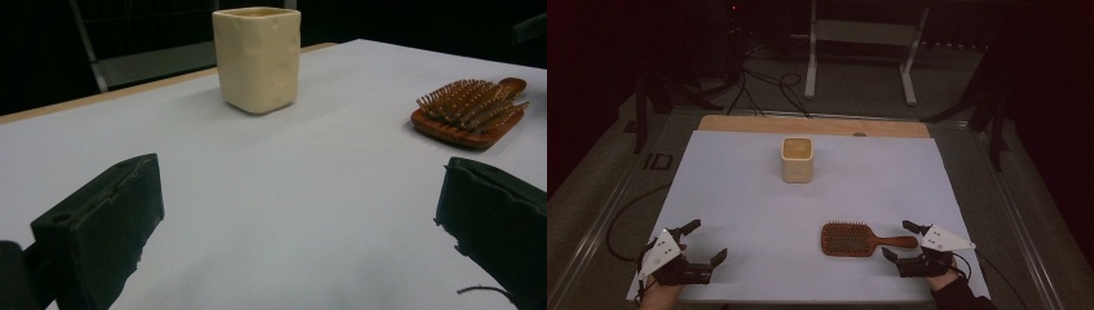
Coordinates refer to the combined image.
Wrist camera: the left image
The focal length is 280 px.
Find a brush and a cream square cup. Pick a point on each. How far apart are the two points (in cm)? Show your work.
Brush: at (471, 110), depth: about 28.4 cm
Cream square cup: at (258, 58), depth: about 30.1 cm
Difference in the image plane: about 22.7 cm
Depth difference = 30.1 - 28.4 = 1.7 cm
Total distance = sqrt(difference in the image plane^2 + depth difference^2) = sqrt(22.7^2 + 1.7^2) = 22.8 cm
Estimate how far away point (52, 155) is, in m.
0.272
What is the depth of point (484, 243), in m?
0.076
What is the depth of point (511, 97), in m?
0.336
